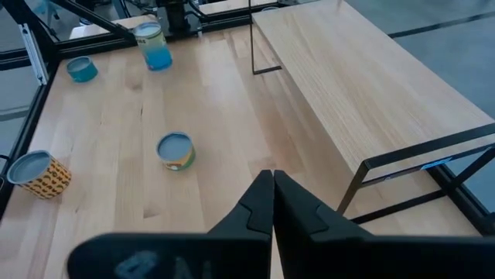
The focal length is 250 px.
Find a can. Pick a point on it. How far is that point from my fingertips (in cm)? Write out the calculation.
Where the fingertips would meet: at (270, 180), depth ≈ 10.9 cm
Can: at (148, 34), depth ≈ 57.6 cm
Forward = object depth - fingertip depth = 57.6 - 10.9 = 46.7 cm
Right of the fingertips ≈ -23.7 cm
Down from the fingertips ≈ -26.0 cm
Distance = √(forward² + right² + down²) = √(46.7² + (-23.7)² + (-26.0)²) = 58.5 cm
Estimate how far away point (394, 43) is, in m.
0.411
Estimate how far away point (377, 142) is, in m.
0.288
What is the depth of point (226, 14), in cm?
79.3
